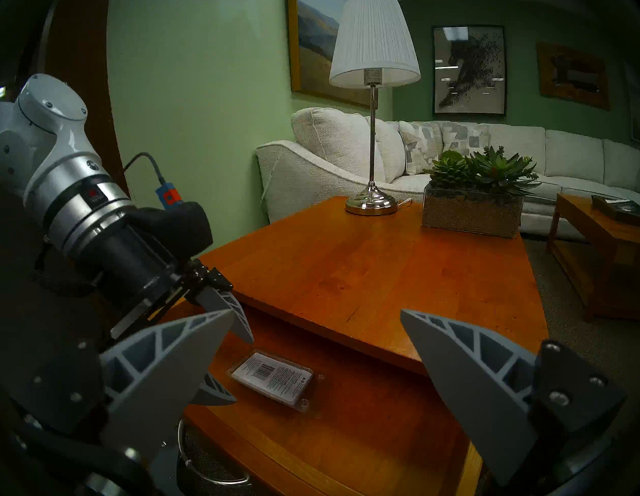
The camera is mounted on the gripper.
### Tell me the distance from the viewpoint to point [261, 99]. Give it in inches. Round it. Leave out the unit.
41

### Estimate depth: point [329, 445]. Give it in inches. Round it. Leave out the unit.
10

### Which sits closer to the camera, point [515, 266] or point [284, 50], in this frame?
point [515, 266]

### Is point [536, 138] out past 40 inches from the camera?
yep

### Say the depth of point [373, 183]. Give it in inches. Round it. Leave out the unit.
27

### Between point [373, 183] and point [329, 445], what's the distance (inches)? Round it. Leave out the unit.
24

